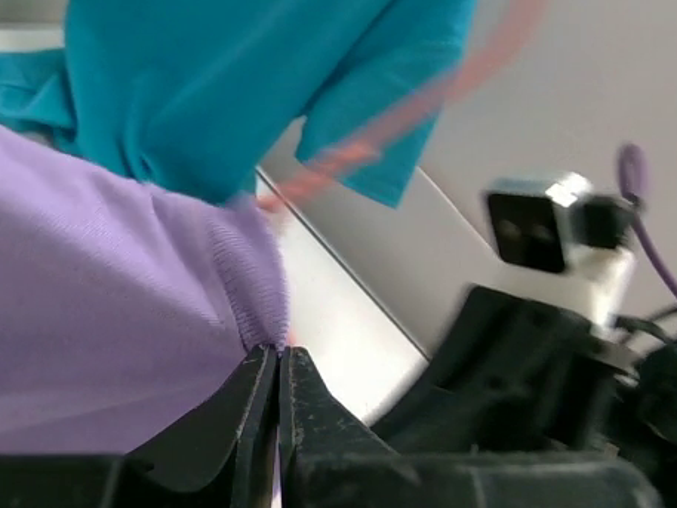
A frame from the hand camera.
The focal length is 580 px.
Q: Compute the depth of the spot at (x=234, y=54) in camera coordinates. Reply in plain English.
A: The spot at (x=234, y=54) sits about 555 mm away.
Q: Estimate the distance between the camera and the spot at (x=479, y=291). Reply in plain English.
A: The depth is 268 mm.
Q: For this image, determine the depth of the spot at (x=71, y=369). Reply in plain English.
A: Its depth is about 185 mm.
Q: Kindly provide the distance between the spot at (x=262, y=298) and the spot at (x=234, y=54). Reply in plain English.
A: My estimate is 435 mm.
Q: What's the 3D distance the spot at (x=479, y=291) to the spot at (x=584, y=70)? Reply in plain English.
A: Estimated: 459 mm.
Q: please estimate depth for the spot at (x=584, y=70)
Reply in plain English.
A: 631 mm, roughly.
Q: Is the spot at (x=262, y=298) nearer than 87 mm to the camera or not? Reply YES or NO.
A: NO
Q: What's the depth to the spot at (x=233, y=338)? Reply in plain English.
A: Close to 179 mm.
